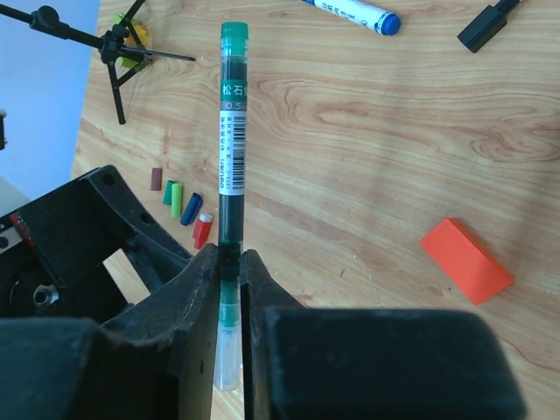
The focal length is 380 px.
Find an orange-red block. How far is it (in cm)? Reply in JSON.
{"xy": [454, 248], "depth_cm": 23.0}
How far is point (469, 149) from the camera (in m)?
0.238
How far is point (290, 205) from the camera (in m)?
0.340
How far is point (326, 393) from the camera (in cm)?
3.0
